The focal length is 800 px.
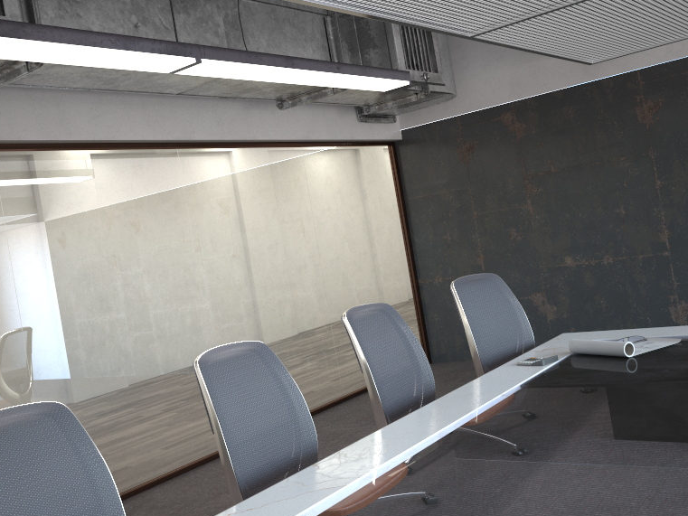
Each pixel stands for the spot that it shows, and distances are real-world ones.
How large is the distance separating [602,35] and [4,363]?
390 centimetres

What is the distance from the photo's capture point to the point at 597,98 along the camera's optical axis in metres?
7.41

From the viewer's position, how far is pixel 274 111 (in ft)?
22.9

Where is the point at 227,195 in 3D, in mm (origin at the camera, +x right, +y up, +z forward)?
(-960, 513, 6551)

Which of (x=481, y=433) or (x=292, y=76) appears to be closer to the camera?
(x=481, y=433)

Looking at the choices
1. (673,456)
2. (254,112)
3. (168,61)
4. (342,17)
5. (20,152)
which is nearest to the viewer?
(673,456)

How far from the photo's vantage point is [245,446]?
2.90m

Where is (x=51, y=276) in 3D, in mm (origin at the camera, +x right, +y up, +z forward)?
(-1899, -124, 5147)

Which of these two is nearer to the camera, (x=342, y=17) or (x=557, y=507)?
(x=557, y=507)

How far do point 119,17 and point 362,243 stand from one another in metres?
4.03

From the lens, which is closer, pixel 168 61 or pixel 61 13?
pixel 168 61

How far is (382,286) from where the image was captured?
27.0 ft

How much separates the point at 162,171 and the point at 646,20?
3.55 meters

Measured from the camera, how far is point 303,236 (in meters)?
7.28

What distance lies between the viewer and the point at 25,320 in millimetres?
4962

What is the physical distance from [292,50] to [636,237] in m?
3.67

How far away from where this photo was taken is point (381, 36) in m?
6.30

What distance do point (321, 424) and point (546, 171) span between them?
325cm

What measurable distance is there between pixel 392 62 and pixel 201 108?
1548 millimetres

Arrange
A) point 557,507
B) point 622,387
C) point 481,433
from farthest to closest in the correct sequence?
point 622,387, point 481,433, point 557,507

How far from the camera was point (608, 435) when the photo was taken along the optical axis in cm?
259

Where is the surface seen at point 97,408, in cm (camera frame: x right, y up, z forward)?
(-165, -100, 531)

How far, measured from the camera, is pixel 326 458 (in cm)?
282
